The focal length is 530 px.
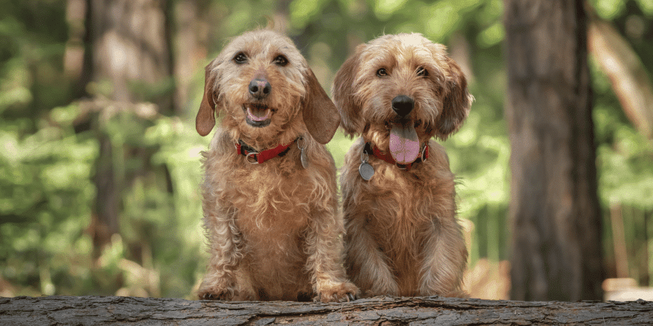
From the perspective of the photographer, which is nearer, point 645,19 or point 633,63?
point 633,63

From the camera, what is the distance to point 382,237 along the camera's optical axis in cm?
346

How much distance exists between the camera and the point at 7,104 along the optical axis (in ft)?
33.7

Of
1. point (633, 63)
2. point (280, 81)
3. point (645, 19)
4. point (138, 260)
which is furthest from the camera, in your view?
point (645, 19)

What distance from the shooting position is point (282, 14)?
1305 centimetres

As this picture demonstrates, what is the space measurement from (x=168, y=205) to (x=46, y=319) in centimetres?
434

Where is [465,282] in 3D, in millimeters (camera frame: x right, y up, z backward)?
(961, -829, -3650)

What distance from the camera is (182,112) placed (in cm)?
1036

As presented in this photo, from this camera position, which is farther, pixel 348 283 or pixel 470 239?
pixel 470 239

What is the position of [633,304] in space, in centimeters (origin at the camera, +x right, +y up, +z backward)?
(167, -77, -287)

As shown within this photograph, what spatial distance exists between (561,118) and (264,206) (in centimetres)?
420

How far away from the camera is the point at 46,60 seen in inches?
496

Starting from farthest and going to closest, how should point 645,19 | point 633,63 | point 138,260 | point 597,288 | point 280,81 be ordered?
point 645,19 > point 633,63 > point 138,260 > point 597,288 > point 280,81

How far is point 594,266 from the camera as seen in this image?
19.1 feet

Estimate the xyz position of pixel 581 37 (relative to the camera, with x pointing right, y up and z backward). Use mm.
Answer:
(2931, 1445, -6043)

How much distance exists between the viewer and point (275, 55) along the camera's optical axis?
3102mm

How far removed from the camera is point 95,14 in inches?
330

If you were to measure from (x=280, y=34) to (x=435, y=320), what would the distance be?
194 centimetres

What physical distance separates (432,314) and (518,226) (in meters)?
3.73

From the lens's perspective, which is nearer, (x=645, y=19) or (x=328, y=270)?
(x=328, y=270)

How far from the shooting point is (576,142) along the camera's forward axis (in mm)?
5898

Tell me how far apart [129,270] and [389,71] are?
486 cm

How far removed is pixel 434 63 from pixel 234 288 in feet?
6.22
